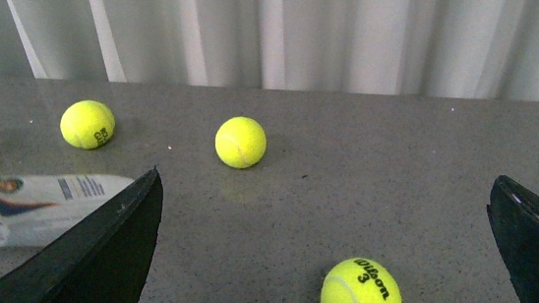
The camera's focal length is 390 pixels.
> left/right distance from the fingertips to the ball located at (360, 295)
(Unit: cm)
right 4.8
> Teleop check — nudging the hand 8cm forward, would it still be short of the ball located at (360, 295)? Yes or no?
yes
